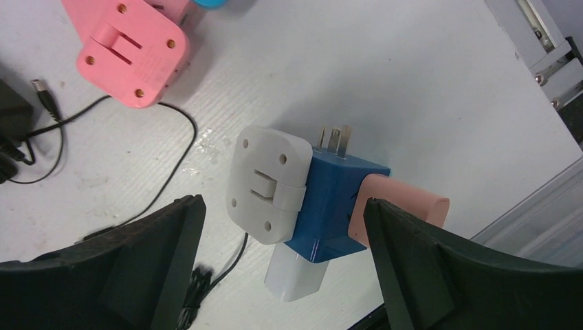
If the photo is cropped starting at the lower edge, would the white plug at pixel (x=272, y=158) be removed before the blue cube socket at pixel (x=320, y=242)?
=> no
If a banner gradually covered the image from the bottom up, which of the white plug or the blue cube socket would be hidden first?
=> the blue cube socket
